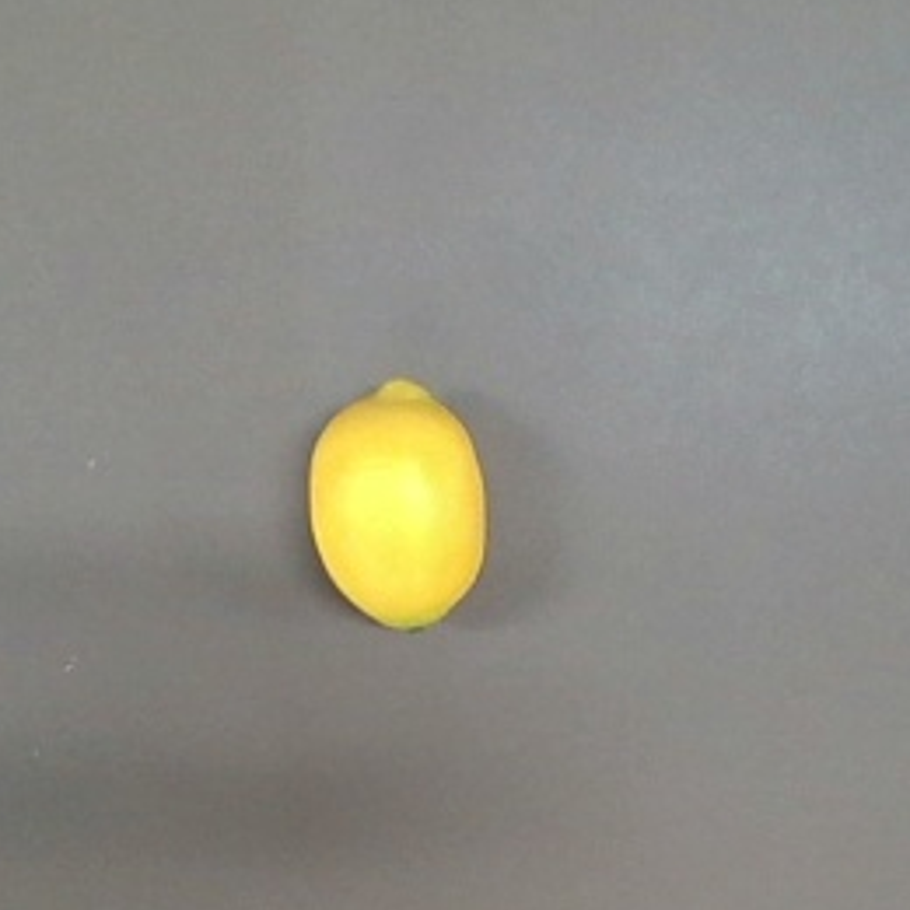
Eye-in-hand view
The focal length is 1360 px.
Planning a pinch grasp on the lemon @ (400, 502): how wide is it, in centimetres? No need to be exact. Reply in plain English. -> Somewhere near 6 centimetres.
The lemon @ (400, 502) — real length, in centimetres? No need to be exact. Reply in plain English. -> Around 9 centimetres, longest side.
